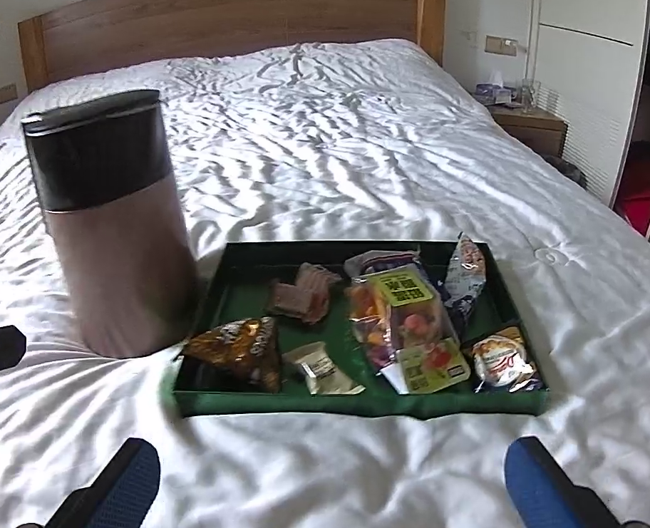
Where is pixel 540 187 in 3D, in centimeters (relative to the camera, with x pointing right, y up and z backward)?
(35.1, 13.4, -65.3)

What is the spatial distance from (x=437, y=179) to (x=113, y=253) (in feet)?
1.688

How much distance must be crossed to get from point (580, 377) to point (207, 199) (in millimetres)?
538

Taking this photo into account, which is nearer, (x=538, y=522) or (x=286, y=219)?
(x=538, y=522)

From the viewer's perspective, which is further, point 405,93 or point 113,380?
point 405,93

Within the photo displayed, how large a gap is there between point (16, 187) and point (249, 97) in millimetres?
705

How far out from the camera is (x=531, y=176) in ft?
2.269

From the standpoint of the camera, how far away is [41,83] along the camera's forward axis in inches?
61.41

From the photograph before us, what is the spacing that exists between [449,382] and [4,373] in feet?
1.378

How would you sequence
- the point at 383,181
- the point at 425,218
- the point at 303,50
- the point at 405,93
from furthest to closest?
the point at 303,50, the point at 405,93, the point at 383,181, the point at 425,218

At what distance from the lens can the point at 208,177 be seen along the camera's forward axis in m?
0.706

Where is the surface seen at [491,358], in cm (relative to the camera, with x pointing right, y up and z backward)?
(14.1, -7.7, -34.7)

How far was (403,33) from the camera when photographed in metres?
1.658

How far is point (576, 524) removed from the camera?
0.065 metres

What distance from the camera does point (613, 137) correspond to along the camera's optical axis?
1.347 metres

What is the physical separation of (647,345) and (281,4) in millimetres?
1734

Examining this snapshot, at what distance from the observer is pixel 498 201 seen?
0.623m

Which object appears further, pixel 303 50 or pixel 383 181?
pixel 303 50

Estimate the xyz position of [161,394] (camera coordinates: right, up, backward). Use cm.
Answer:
(-13.5, -10.4, -33.0)

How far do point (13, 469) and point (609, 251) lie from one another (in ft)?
2.276

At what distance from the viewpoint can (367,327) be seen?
1.204 ft

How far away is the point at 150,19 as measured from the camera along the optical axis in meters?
1.521

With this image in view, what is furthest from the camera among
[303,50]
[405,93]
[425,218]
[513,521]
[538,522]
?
[303,50]
